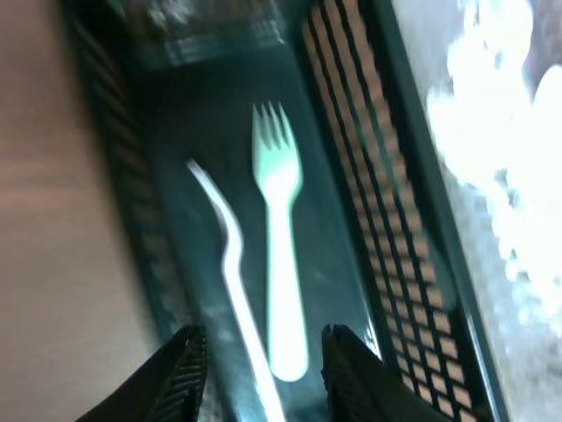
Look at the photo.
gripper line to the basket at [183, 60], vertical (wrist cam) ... 5.4 cm up
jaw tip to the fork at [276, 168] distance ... 14.7 cm
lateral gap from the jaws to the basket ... 4.4 cm left
